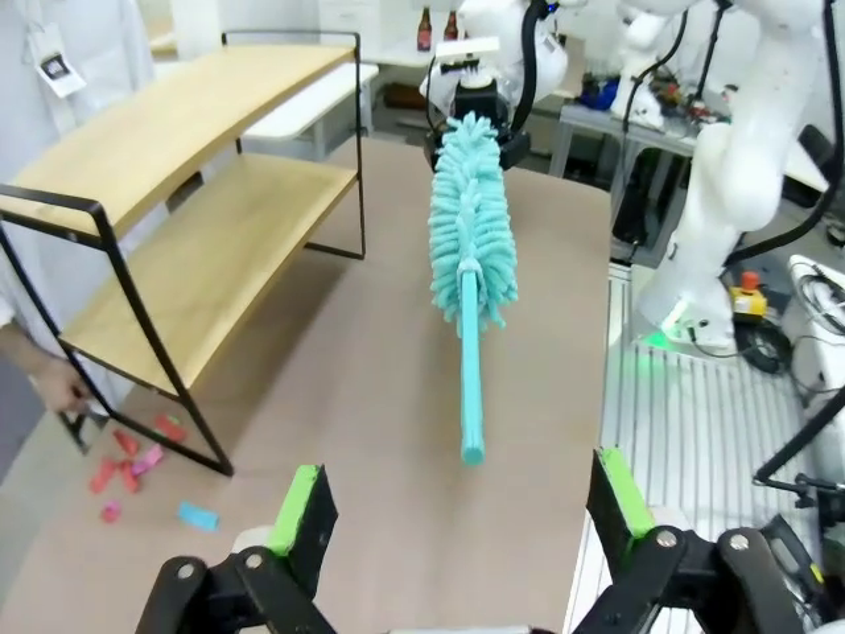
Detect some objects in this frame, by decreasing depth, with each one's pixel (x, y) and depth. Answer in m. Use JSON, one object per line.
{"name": "brown glass bottle", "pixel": [424, 31], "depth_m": 1.853}
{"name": "yellow emergency stop box", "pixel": [749, 303], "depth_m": 0.866}
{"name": "red block", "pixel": [163, 423], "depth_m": 0.537}
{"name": "red block", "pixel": [131, 447], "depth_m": 0.508}
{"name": "pink block", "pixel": [155, 455], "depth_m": 0.506}
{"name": "red block", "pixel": [130, 480], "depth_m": 0.474}
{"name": "red block", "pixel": [101, 480], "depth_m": 0.472}
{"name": "blue block", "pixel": [207, 521], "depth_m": 0.459}
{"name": "wooden two-tier shelf", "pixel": [168, 311], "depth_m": 0.448}
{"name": "red block", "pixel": [111, 511], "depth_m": 0.447}

